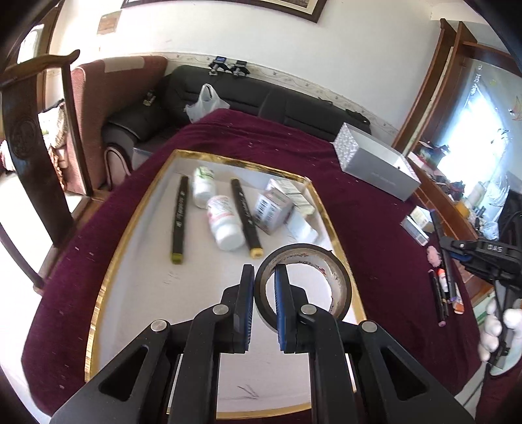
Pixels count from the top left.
**Looking at the picture, would you say the silver box at 363,156 is left or right of the white bottle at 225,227?**
right

**With respect to the camera, is the silver box at 363,156 moved farther or closer when it's brought to the white bottle?**
closer

**Taking the silver box at 363,156 as the reference point, is the shallow white tray at 263,382 to the right or to the left in the picture?**
left

**Relative to the black marker at 178,225, where is the shallow white tray at 263,382 along the camera's left/right, up/down and forward/back axes? I need it in cm. Count right and down and forward as positive.**
9.3, 13.1, -7.7

**Is the white bottle more than 5.8 cm wide?**
no

**Looking at the picture, is the white bottle down or up from the shallow white tray at 263,382? Just say which.**
up

**The silver box at 363,156 doesn't move. Which direction in the frame, up or down, does the white bottle have to travel to reach it?**
up

